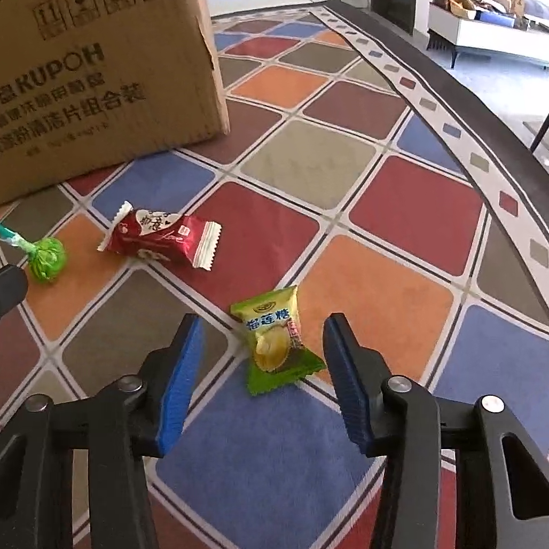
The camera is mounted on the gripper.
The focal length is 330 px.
If this photo were flipped vertically, which side of the yellow-green candy packet at pixel (281, 360) would the red snack appear on, right or left? Answer in JSON.
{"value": "left"}
With the origin at the yellow-green candy packet at pixel (281, 360) and x increasing to the right in the image, is the green lollipop's x coordinate positive or negative? Answer in JSON.
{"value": "negative"}
When the red snack is pulled away from the green lollipop, which side of the red snack goes first, right or left? Answer in JSON.
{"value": "right"}
